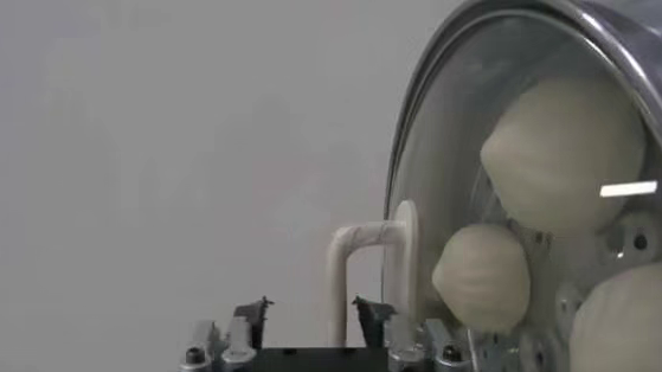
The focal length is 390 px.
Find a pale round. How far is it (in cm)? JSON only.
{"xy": [481, 274], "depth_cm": 24.8}
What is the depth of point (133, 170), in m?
0.561
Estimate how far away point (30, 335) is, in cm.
53.7
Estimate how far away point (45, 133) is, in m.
0.559
